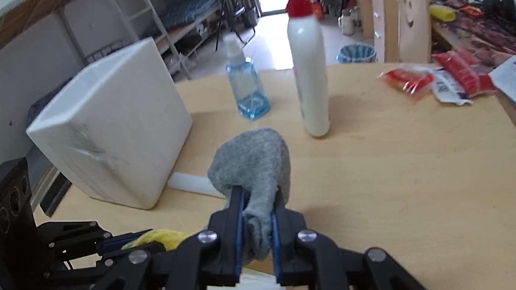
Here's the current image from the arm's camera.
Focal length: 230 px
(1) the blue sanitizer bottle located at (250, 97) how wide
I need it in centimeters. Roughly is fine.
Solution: Approximately 4 cm.
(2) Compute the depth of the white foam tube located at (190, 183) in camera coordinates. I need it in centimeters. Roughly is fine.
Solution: Approximately 27 cm.
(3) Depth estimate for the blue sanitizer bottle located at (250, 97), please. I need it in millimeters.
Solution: Approximately 321 mm.
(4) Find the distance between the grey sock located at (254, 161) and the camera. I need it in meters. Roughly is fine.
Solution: Approximately 0.11 m.
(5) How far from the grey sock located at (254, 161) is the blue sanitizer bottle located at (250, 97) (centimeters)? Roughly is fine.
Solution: Approximately 22 cm.
